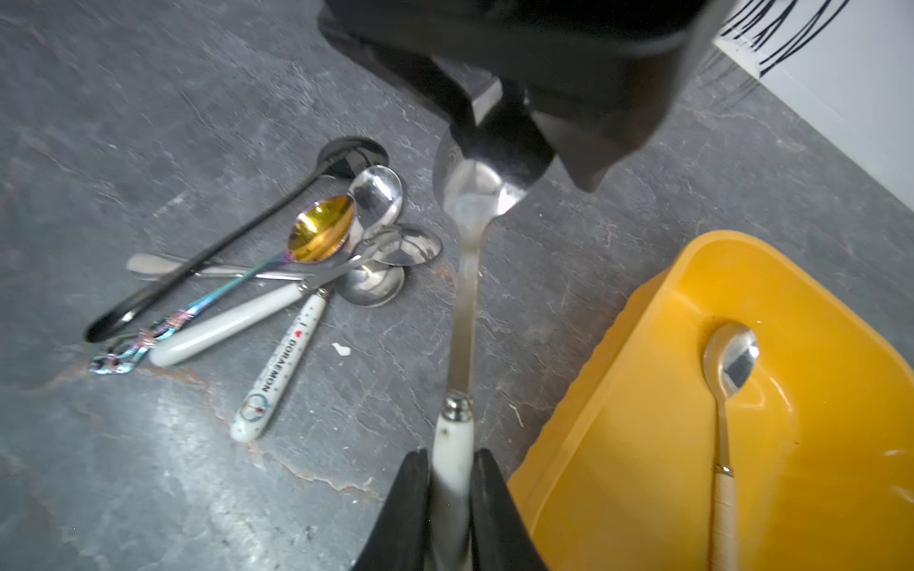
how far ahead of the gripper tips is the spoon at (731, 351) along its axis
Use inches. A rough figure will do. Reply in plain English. About 4 inches along the axis.
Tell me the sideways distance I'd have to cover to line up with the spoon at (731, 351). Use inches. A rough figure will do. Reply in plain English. For the spoon at (731, 351): 8 inches right.
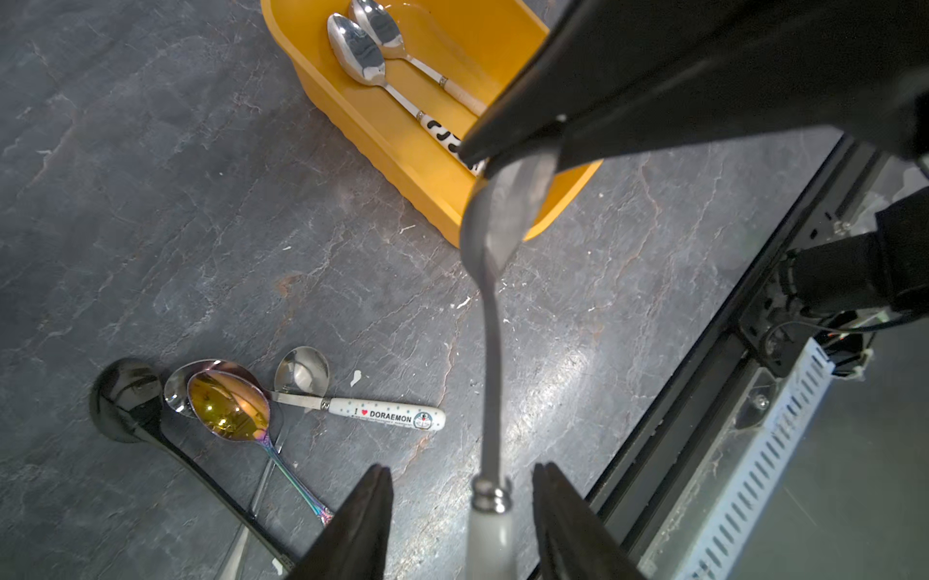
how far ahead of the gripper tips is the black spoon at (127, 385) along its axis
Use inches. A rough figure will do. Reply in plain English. About 4 inches along the axis.
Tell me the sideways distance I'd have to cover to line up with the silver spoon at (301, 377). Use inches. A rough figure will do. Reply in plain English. For the silver spoon at (301, 377): 4 inches left.
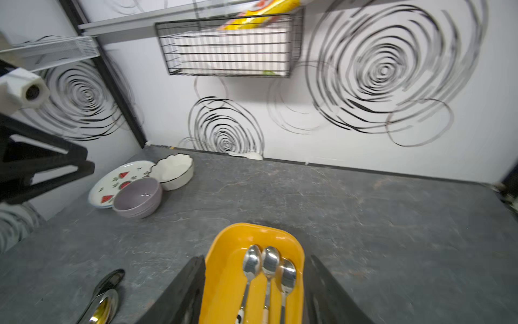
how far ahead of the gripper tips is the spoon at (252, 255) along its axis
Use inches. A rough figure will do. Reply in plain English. About 7 inches along the axis.
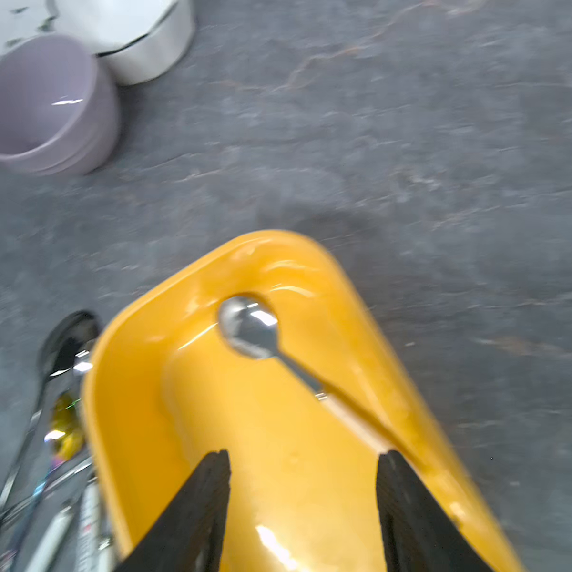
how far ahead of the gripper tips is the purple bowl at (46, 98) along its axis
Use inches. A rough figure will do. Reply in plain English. About 11 inches along the axis.
